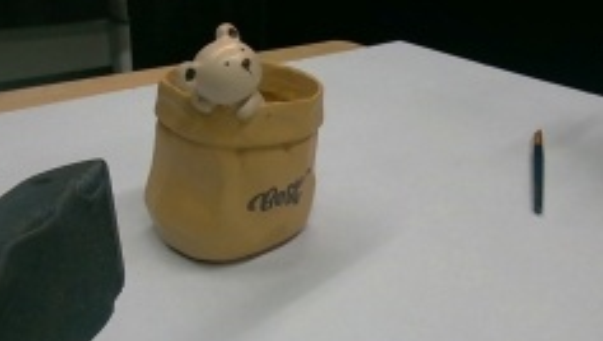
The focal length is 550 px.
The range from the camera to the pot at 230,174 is 239 millimeters.
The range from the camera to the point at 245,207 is 248 millimeters.
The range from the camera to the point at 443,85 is 588 millimeters.
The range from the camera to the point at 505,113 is 521 millimeters.
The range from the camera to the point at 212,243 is 251 millimeters.
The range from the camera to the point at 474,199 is 346 millimeters.
